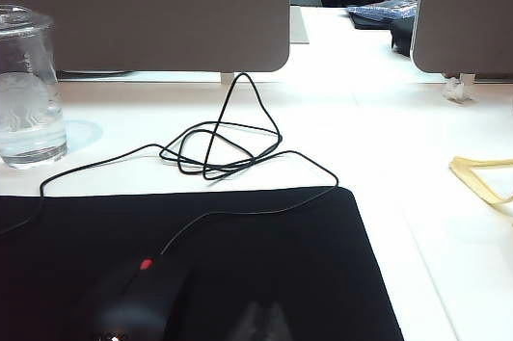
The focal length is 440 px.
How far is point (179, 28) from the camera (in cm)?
67.1
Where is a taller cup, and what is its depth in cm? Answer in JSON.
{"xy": [30, 132], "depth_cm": 45.2}
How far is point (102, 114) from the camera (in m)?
0.601
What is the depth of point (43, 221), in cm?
38.1
